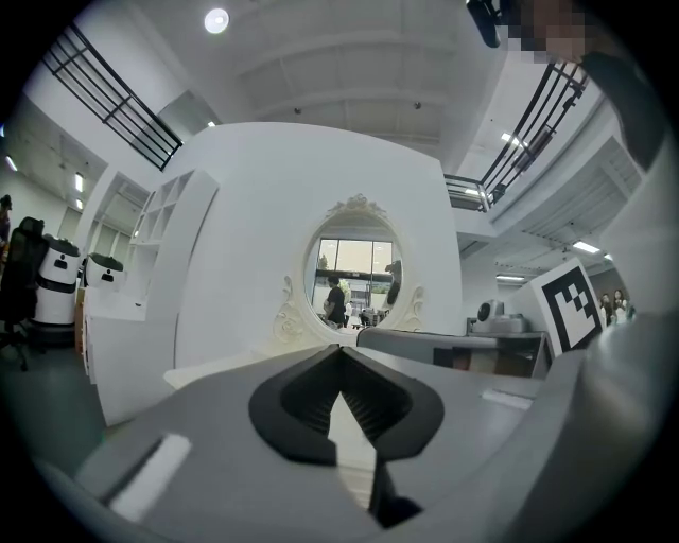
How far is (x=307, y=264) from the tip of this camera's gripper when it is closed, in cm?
67.8

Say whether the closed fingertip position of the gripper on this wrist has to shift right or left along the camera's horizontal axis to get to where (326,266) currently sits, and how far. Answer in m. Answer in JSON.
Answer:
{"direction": "left", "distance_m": 0.069}

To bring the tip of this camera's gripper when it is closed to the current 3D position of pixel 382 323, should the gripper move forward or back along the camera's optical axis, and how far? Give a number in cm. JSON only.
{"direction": "forward", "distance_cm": 51.9}

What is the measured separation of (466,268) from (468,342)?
404.1 centimetres

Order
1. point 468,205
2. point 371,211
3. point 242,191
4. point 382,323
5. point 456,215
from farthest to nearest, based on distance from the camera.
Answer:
point 468,205 > point 456,215 > point 242,191 > point 371,211 > point 382,323

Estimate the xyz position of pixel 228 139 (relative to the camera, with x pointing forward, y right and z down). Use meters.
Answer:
(1.356, -1.311, -1.562)

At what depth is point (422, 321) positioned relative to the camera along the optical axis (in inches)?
23.52

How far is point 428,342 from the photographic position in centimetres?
9.0

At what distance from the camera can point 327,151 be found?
1.00 meters

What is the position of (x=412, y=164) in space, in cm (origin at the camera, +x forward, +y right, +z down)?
(86.7, 47.4, -67.8)

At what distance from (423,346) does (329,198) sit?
911 mm

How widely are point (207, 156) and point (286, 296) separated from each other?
2068 mm

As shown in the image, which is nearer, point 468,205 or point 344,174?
point 344,174

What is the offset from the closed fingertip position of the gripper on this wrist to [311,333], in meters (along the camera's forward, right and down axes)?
(0.550, -0.126, 0.223)

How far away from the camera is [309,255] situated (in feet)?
2.54

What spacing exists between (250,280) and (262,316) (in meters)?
0.21

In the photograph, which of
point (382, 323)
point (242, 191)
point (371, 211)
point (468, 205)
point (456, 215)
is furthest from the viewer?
point (468, 205)

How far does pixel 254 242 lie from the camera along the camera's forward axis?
2.867 feet

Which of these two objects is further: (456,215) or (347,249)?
(456,215)

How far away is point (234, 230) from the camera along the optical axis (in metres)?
0.92

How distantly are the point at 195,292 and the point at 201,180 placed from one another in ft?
2.76

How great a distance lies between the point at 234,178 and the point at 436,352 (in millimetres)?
1579

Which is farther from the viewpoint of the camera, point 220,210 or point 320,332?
point 220,210

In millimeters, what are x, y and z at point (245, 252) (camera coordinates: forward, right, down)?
(864, -549, -101)

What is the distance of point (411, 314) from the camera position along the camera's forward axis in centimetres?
61.2

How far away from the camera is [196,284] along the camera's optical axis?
86.5 centimetres

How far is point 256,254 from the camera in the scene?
85.0cm
